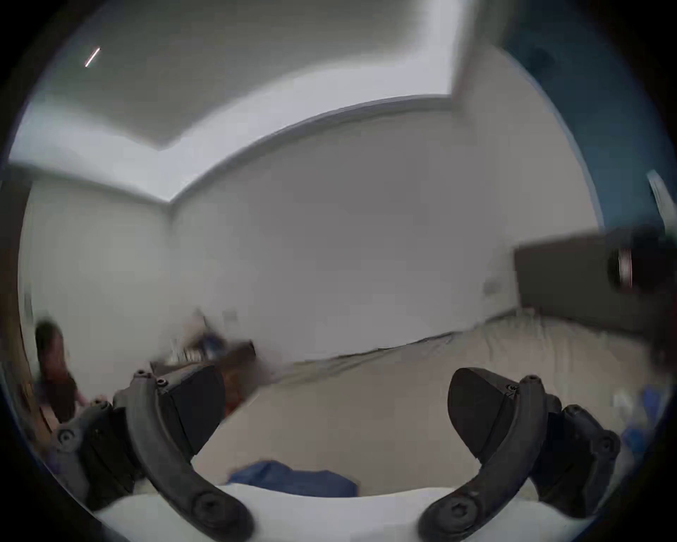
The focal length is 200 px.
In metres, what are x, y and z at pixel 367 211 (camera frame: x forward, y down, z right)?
(1.433, -0.449, 0.215)

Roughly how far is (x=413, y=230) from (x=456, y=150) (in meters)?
0.83

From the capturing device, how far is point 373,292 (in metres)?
1.42

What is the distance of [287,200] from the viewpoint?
1.58 m

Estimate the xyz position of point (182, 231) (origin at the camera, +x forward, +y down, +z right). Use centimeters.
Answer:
(189.1, -47.8, -185.7)

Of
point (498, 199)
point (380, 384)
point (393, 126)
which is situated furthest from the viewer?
point (393, 126)

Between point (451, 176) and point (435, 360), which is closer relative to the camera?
point (435, 360)

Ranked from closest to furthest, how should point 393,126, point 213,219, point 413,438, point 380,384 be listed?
point 413,438 < point 380,384 < point 393,126 < point 213,219

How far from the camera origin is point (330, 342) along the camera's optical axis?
1.48 m

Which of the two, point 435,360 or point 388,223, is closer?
point 435,360

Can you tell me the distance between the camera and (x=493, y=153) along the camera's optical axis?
39.89 inches

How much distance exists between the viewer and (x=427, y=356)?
3.622 feet

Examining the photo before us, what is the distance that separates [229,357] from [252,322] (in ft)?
1.39

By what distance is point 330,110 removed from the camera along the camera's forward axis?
4.417ft

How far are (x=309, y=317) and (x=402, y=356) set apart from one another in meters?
0.75

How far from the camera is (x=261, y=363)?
161.6 centimetres

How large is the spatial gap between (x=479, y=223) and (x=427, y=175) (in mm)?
539

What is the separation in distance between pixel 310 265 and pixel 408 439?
4.190 ft

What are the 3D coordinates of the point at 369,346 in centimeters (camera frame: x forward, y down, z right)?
(141.6, 55.4, 22.7)

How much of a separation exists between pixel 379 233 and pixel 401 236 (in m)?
0.16

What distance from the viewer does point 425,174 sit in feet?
4.39

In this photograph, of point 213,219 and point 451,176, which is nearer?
point 451,176

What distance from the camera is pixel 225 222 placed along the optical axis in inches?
67.94
